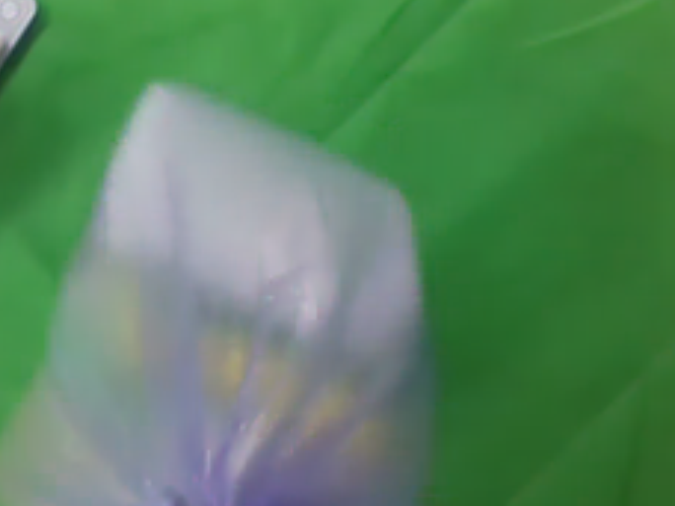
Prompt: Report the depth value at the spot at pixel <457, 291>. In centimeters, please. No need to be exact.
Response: 64 centimeters.

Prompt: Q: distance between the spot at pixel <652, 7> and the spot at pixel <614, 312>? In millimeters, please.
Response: 142 millimeters.

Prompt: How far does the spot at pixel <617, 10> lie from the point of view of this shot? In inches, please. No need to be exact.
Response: 25 inches.

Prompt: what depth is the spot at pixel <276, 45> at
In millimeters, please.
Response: 624 millimeters.

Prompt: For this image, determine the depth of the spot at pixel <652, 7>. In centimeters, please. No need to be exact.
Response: 63 centimeters.

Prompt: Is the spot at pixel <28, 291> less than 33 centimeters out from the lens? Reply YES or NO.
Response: NO.

